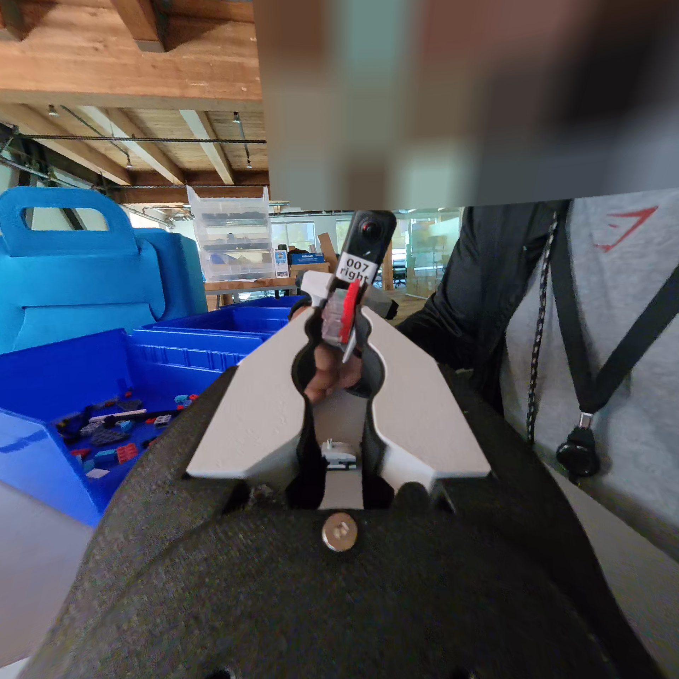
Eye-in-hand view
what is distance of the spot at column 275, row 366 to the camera 9.4 cm
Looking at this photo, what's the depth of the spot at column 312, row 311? 12.6 cm
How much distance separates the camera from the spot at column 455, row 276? 42.4 cm
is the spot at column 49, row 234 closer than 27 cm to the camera no
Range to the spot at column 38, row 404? 36.6 cm
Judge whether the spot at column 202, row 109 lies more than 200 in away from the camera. no
